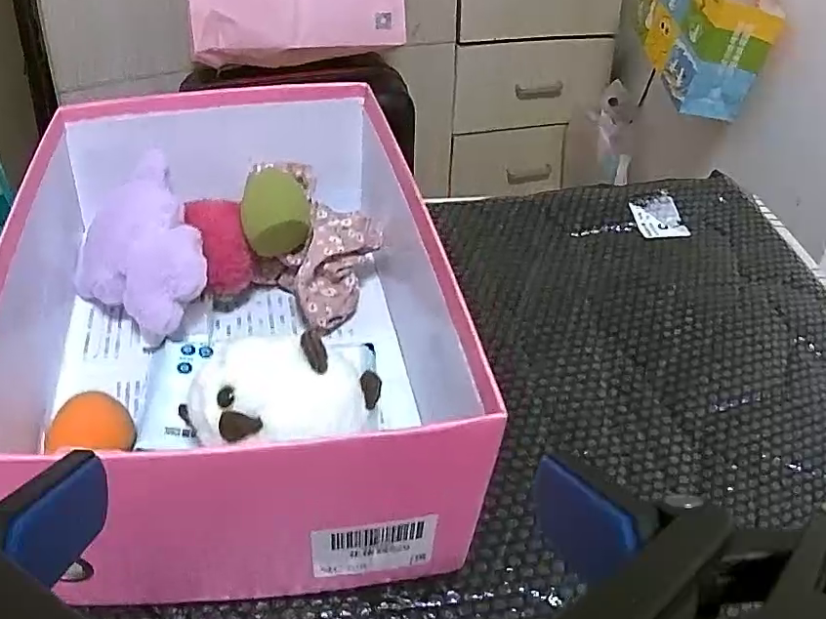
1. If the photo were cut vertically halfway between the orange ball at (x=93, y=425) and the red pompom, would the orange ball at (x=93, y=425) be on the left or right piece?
left
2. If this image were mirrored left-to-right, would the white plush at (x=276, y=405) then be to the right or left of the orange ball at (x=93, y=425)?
left
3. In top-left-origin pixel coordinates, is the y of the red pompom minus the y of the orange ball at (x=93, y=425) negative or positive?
negative
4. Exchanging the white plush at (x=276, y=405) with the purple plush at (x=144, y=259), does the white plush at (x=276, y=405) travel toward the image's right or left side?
left
